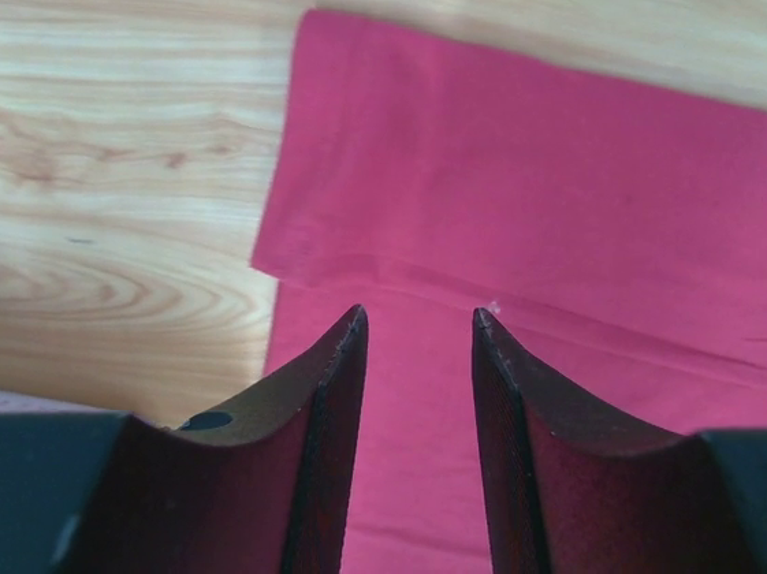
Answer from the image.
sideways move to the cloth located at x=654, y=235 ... Right by 95 mm
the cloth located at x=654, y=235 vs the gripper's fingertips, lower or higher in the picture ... Higher
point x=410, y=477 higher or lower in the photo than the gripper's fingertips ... Lower
